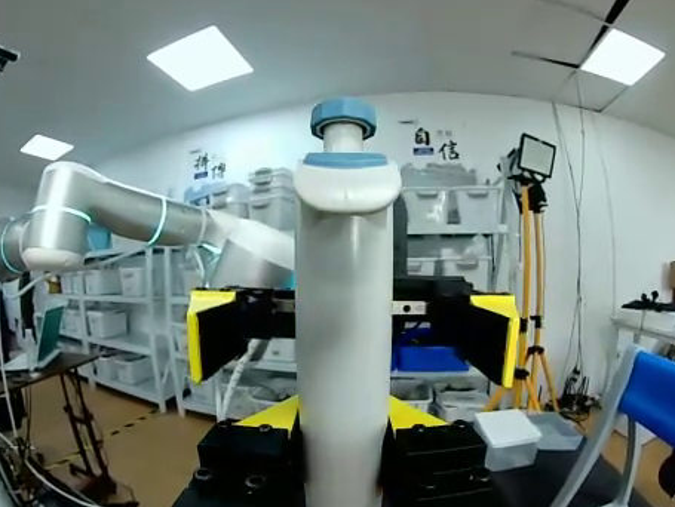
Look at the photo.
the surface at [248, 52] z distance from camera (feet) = 6.0
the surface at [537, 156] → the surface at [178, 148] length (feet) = 10.1
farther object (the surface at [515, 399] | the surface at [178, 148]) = surface at [178, 148]
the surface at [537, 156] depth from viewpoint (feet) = 4.6
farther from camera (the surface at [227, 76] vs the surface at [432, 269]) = surface at [227, 76]
